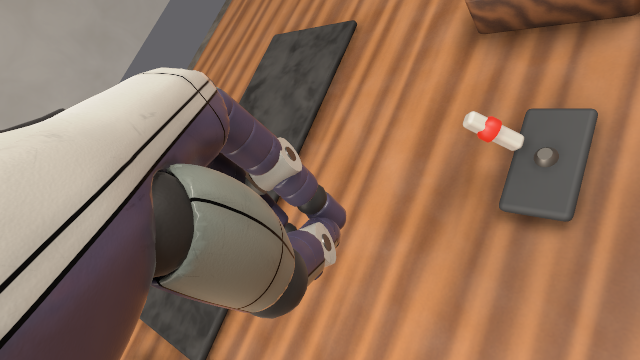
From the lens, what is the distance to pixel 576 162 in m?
0.34

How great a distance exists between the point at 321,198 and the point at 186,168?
0.09 m

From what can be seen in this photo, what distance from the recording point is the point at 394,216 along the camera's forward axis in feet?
1.47

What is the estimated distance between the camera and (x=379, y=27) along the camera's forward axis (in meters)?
0.62

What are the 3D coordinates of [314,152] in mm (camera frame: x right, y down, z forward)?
(-8, -39, 573)

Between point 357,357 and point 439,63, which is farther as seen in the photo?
point 439,63

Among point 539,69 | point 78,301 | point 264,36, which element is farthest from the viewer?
point 264,36

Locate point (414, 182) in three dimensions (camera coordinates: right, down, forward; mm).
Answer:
(106, 3, 453)

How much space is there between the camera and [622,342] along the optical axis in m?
0.29

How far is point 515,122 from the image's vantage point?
0.41 meters

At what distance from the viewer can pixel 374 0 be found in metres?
0.66

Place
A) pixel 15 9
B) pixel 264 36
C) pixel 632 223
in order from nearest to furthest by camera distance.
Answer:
1. pixel 632 223
2. pixel 264 36
3. pixel 15 9

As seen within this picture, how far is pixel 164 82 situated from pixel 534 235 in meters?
0.35

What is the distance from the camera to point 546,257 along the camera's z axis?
13.47 inches

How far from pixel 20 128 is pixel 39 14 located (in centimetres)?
407.1

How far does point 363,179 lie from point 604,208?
246 mm

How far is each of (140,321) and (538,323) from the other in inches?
21.98

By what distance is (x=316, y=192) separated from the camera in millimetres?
167

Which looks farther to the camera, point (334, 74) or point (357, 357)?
point (334, 74)

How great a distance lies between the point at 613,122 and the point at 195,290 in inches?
15.88

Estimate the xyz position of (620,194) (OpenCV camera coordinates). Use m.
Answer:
(0.247, 0.012, 0.332)

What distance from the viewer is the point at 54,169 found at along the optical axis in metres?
0.06

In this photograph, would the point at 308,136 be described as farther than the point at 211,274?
Yes
